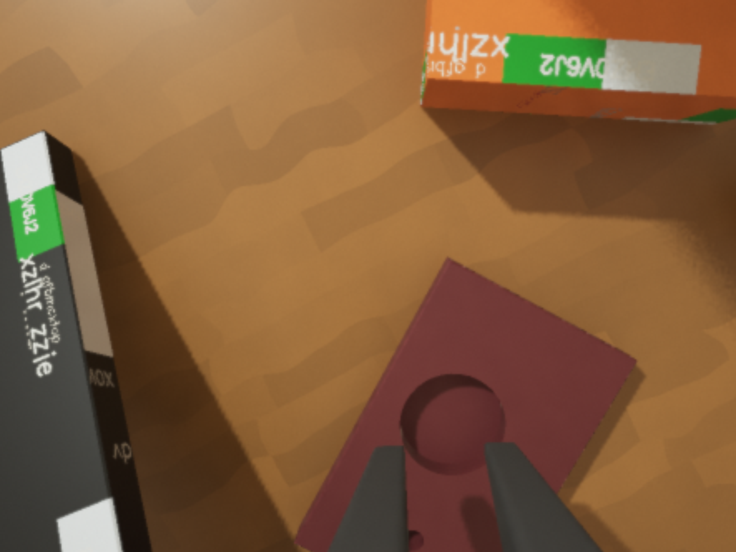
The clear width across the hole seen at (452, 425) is 3 centimeters.
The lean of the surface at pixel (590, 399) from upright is 90°.
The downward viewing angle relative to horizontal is 82°.
